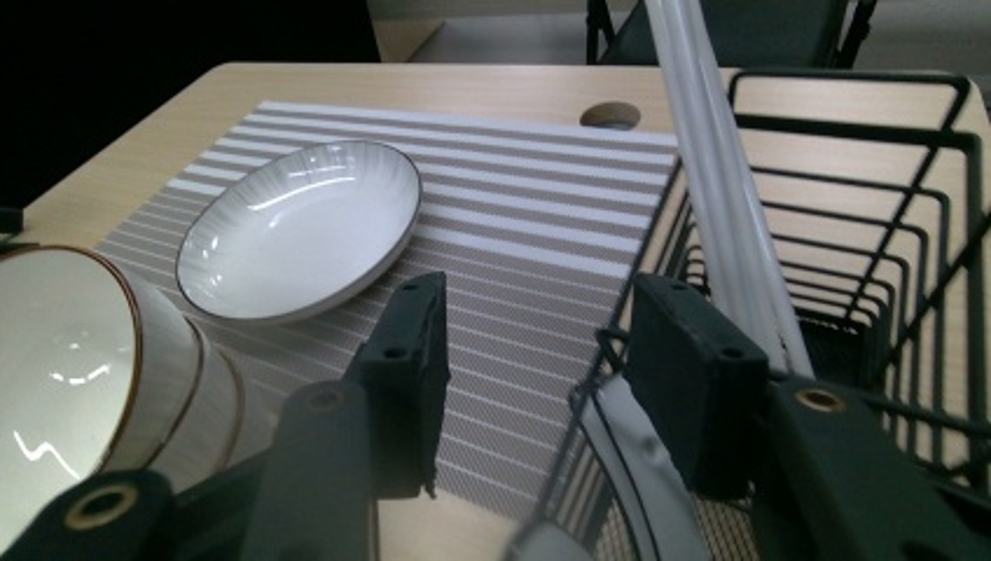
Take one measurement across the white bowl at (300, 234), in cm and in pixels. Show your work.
Real size ≈ 17.5 cm
Edge pixels: (183, 294), (418, 177)
Apparent size = √((418 - 183)² + (294 - 177)²) = 263 px
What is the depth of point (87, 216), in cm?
48.1
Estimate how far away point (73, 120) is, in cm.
107.7
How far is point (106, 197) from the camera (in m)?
0.498
